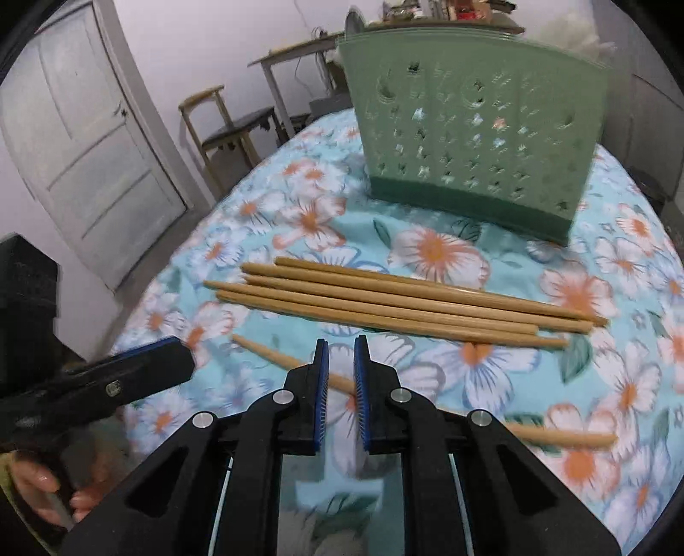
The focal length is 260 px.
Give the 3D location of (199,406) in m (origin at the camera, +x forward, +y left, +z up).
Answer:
(0.135, 0.087, -0.077)

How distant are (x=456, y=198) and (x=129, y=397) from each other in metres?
0.23

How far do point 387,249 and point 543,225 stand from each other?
0.12 metres

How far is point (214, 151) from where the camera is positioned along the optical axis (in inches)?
54.13

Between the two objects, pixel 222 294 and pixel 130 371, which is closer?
pixel 130 371

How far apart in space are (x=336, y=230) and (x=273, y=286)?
0.06 metres

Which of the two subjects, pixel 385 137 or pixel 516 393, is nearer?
pixel 516 393

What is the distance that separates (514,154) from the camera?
0.425 feet

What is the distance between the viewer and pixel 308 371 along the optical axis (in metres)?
0.10

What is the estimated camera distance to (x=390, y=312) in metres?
0.14

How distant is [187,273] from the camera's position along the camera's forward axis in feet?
0.70

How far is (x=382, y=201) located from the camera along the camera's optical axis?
21.7 cm

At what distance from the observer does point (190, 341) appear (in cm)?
16.8

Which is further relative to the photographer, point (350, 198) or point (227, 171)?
point (227, 171)

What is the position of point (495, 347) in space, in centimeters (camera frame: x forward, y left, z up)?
(11.6, -8.1, -3.4)

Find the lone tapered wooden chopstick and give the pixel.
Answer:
(555, 433)

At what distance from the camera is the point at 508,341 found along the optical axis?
11.5 centimetres

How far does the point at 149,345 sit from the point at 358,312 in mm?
110
